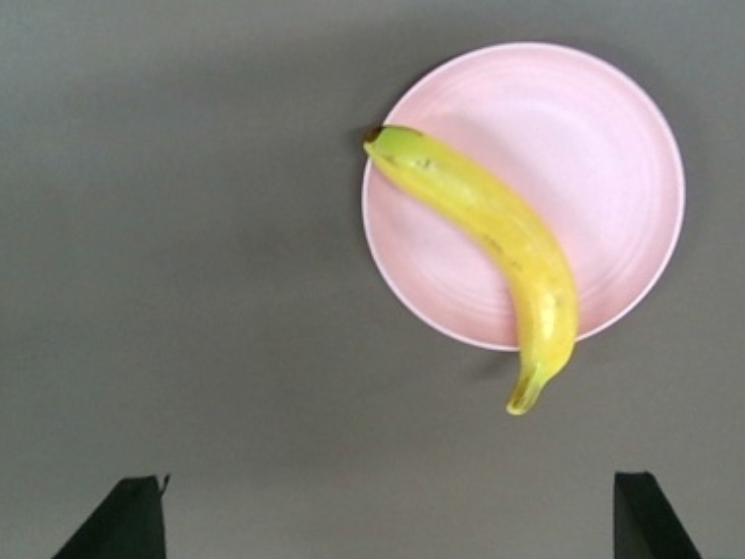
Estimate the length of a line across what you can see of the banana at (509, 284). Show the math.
Actual size ≈ 16.6 cm
Edge pixels: (428, 134), (557, 372)
Size in the image = sqrt((557 - 428)^2 + (372 - 134)^2) = 271 px
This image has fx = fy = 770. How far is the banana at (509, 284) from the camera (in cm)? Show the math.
Distance from the camera = focal length * actual size / size in the image = 770 * 16.6 / 271 = 47.2 cm
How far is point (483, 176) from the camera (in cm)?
45.4
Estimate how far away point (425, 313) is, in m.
0.497
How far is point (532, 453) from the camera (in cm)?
55.2
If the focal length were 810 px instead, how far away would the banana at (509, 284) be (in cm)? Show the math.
Distance from the camera = focal length * actual size / size in the image = 810 * 16.6 / 271 = 49.6 cm
